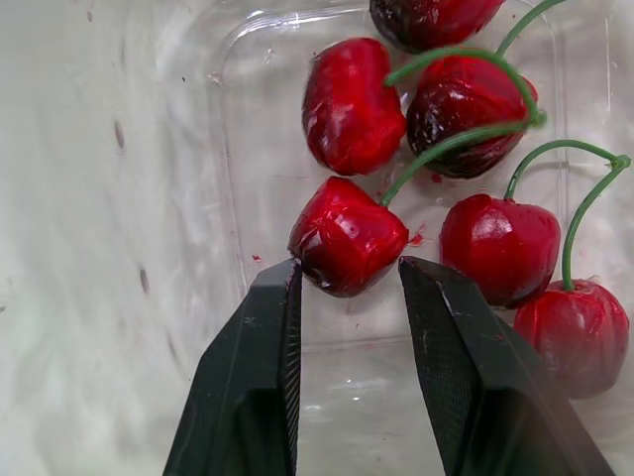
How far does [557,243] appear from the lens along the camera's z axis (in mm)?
97

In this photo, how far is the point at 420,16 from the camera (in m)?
0.085

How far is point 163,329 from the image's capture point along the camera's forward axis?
122 mm

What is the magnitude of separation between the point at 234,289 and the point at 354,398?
4.9 cm

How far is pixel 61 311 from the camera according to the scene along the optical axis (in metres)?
0.122

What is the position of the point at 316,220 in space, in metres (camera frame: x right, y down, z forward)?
(0.000, -0.004, 0.093)

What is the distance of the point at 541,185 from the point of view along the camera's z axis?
0.108 meters

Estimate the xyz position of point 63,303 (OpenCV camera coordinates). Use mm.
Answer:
(-80, 20, 122)

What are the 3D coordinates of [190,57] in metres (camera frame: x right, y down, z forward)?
(-0.036, -0.052, 0.110)

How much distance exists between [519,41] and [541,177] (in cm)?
3.7

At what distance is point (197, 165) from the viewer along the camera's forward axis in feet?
0.369

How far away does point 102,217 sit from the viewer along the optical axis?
0.385ft

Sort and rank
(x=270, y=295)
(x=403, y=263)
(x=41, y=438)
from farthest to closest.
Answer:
(x=41, y=438)
(x=403, y=263)
(x=270, y=295)

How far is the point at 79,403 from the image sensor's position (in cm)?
12.7

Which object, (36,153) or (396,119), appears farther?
(36,153)

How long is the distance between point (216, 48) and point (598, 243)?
12.1 cm

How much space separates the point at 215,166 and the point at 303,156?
2.6 centimetres

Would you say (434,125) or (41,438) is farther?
(41,438)

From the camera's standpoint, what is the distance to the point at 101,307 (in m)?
0.121

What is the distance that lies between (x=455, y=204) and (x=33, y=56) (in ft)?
0.419

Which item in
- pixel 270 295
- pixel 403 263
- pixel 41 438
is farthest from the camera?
pixel 41 438

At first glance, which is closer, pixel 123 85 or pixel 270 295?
pixel 270 295

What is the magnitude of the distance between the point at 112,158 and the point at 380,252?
8.4 centimetres
